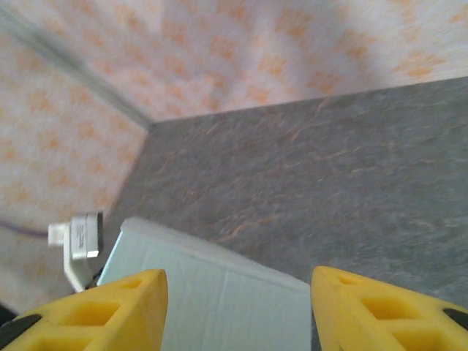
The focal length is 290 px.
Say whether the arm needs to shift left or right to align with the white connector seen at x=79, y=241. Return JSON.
{"answer": "left"}

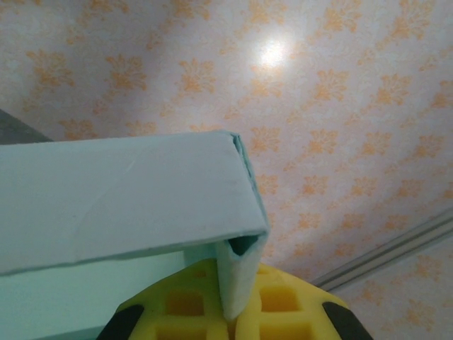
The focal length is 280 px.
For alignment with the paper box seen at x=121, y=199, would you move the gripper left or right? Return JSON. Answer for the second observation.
{"answer": "left"}

